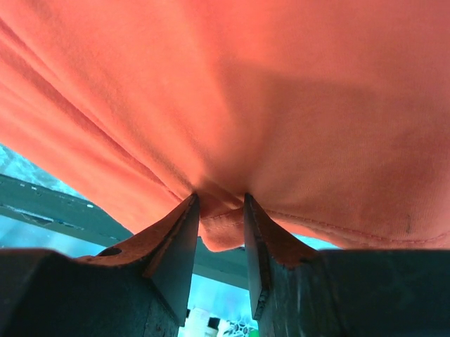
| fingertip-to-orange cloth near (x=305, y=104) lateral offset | right 3.3 centimetres |
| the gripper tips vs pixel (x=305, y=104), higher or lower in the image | lower |
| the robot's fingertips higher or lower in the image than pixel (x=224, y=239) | higher |
